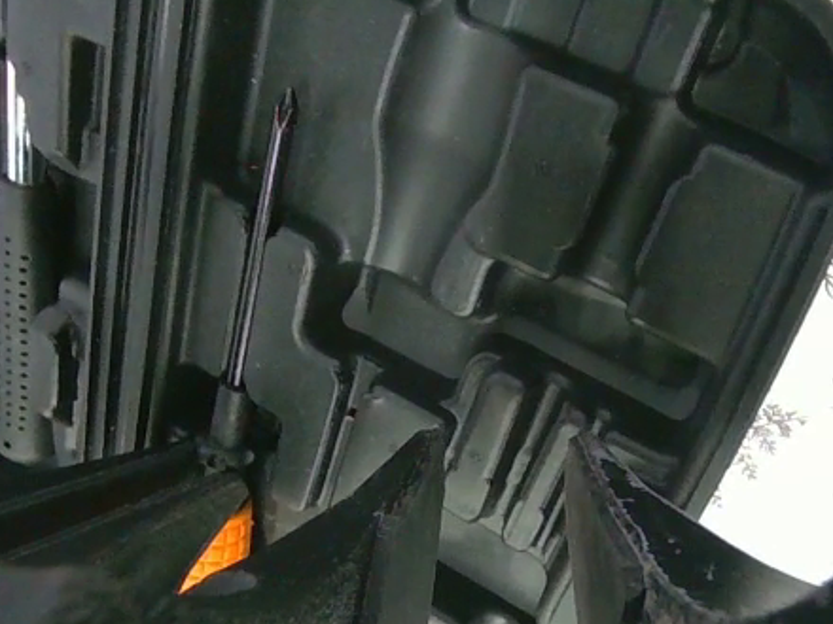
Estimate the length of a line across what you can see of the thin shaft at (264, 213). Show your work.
Physical span ≈ 7.5 cm
Endpoints: (231, 387), (289, 90)
Span in pixels = √((289 − 231)² + (387 − 90)²) = 303 px
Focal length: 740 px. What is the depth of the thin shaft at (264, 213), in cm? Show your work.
Depth = focal length × physical span / span in pixels = 740 × 7.5 / 303 = 18.3 cm
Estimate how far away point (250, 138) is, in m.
0.17
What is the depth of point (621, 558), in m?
0.08
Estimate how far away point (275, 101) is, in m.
0.17
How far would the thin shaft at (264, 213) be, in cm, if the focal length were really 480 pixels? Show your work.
Depth = focal length × physical span / span in pixels = 480 × 7.5 / 303 = 11.9 cm
